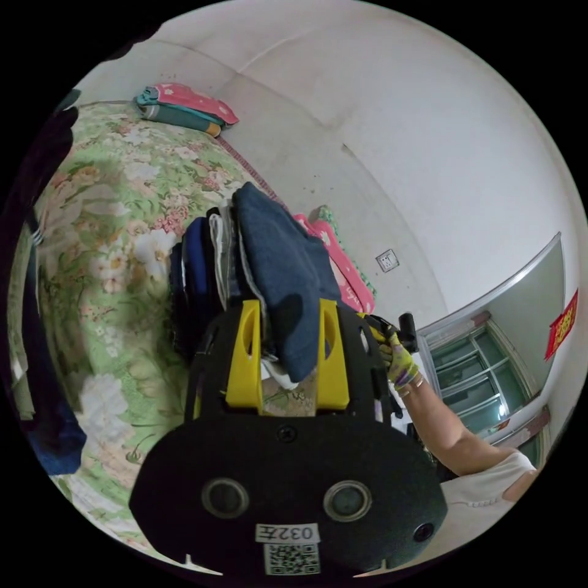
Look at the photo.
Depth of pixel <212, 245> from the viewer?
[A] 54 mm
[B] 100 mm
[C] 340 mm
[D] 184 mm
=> D
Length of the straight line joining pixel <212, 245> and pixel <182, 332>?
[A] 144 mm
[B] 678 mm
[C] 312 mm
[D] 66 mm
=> A
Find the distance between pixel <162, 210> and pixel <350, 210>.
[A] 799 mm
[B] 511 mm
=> A
